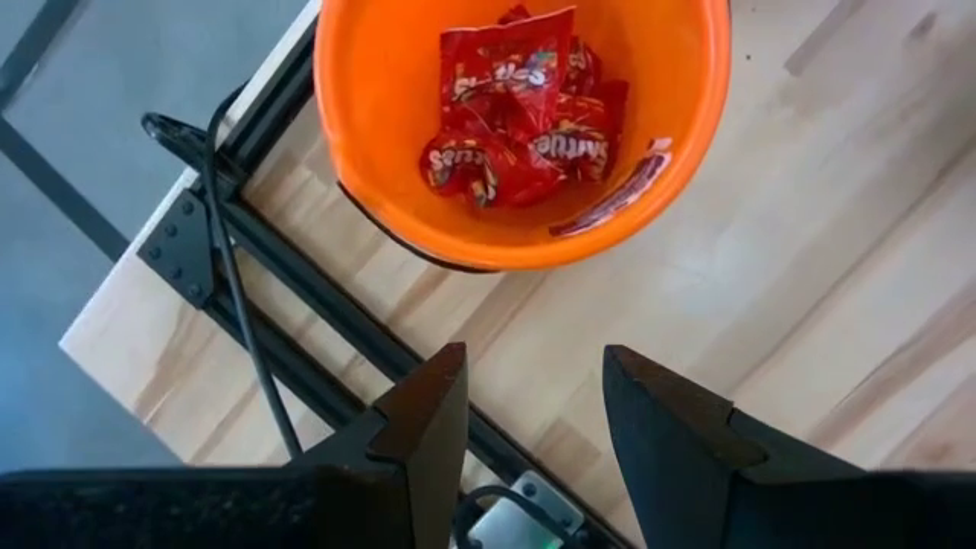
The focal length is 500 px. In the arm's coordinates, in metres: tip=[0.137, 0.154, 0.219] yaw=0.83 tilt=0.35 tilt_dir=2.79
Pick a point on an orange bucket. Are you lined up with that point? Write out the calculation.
Orange bucket: at (383, 153)
Going straight down, the gripper lands at: (555, 298)
Error right in the picture ≈ -0.077 m
Error up in the picture ≈ 0.076 m
Picture right, in the arm's axes = (cos(yaw), sin(yaw)) = (cos(0.83), sin(0.83)) = (0.675, 0.738)
Picture up, in the arm's axes = (-sin(yaw), cos(yaw)) = (-0.738, 0.675)
Move = error right · picture right + error up · picture up = -0.077 · (0.675, 0.738) + 0.076 · (-0.738, 0.675) = (-0.108, -0.006) m
New position = tip + move = (0.137, 0.154) + (-0.108, -0.006) = (0.029, 0.148) m
Distance to move = √((-0.108)² + (-0.006)²) = 0.108 m
Lined up (within 0.02 m)? 0.108 ≥ 0.02, so no
